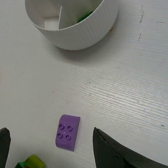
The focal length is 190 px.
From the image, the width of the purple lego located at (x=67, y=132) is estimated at 3.5 cm.
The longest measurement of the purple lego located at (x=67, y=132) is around 6.2 cm.
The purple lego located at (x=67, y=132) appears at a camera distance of 32.6 cm.
